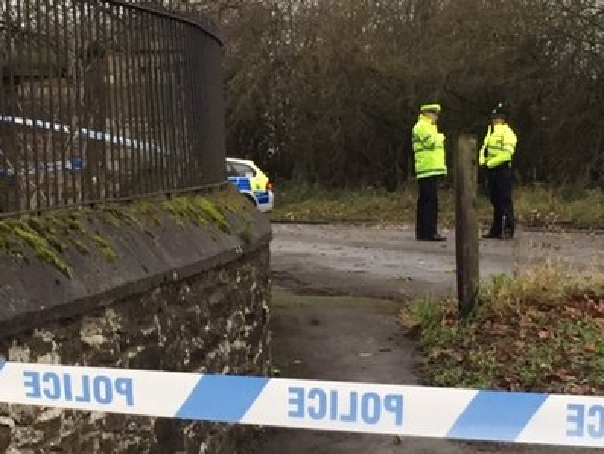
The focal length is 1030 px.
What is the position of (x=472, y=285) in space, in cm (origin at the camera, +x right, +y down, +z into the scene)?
(131, 45, 794)

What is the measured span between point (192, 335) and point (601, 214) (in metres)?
14.0

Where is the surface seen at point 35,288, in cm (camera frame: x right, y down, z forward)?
(-98, 23, 380)

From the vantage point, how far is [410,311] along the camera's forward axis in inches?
337

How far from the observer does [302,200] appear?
26.1 metres

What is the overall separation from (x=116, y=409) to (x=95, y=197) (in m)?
1.85

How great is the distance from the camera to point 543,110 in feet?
72.5

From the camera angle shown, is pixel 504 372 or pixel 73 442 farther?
pixel 504 372

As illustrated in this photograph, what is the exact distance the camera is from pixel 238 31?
88.7 ft

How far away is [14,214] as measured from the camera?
13.7 feet

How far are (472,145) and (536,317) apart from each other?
1419mm

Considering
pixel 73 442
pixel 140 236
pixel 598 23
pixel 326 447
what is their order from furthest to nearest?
pixel 598 23, pixel 326 447, pixel 140 236, pixel 73 442

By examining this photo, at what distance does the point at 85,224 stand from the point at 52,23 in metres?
0.92

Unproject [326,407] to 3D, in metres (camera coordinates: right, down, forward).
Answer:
(0.07, 0.54, 3.08)

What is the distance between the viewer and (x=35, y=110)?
4.52 metres

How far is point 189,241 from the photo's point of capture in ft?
17.8

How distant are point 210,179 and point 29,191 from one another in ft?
8.74

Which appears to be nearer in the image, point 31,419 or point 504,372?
point 31,419

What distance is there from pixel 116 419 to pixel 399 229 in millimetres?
13875

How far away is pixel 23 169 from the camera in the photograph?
4.39 meters

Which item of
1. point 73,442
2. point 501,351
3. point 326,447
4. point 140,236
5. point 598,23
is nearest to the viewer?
point 73,442

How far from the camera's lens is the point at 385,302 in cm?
952

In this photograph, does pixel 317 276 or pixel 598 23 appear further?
pixel 598 23
